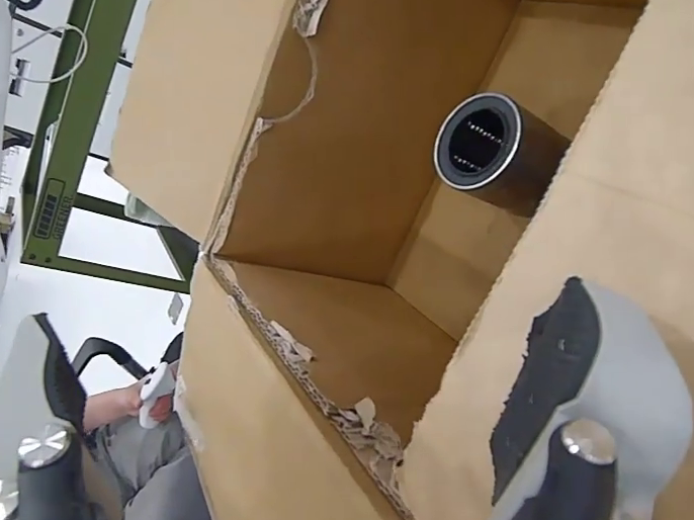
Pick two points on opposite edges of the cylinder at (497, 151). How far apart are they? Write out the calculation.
True span ~ 4.7 cm
Endpoints: (475, 196), (520, 106)
Apparent span = sqrt((520 - 475)**2 + (196 - 106)**2) = 101 px
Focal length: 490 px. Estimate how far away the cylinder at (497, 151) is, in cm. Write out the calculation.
Depth = focal length * true span / apparent span = 490 * 4.7 / 101 = 22.8 cm
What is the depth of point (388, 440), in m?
0.18
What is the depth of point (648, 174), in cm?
9.4
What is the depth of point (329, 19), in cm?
25.8
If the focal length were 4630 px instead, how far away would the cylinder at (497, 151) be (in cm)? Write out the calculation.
Depth = focal length * true span / apparent span = 4630 * 4.7 / 101 = 215.5 cm
